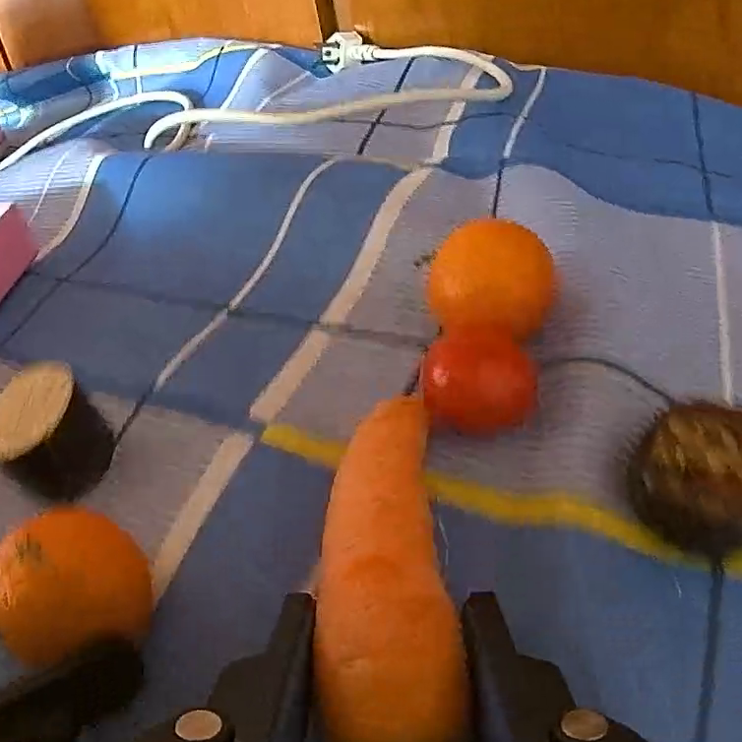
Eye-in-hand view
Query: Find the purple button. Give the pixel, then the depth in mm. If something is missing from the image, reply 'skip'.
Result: skip
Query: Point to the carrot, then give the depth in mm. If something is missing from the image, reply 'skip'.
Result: (388, 584), 108 mm
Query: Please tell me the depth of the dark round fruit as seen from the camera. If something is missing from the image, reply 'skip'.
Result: 120 mm
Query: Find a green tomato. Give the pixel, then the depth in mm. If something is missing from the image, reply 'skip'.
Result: skip
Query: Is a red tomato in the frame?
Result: Yes
